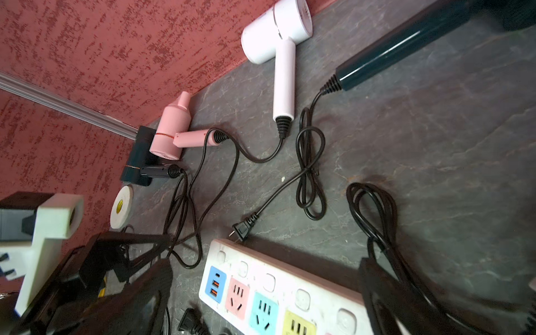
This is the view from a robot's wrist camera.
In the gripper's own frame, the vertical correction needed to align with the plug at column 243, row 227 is 11.9 centimetres down.
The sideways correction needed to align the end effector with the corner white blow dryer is 2.5 centimetres to the right.
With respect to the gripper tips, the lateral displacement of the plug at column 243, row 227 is 3.4 centimetres to the left.
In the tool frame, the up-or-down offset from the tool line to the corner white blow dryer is 13.5 centimetres up.
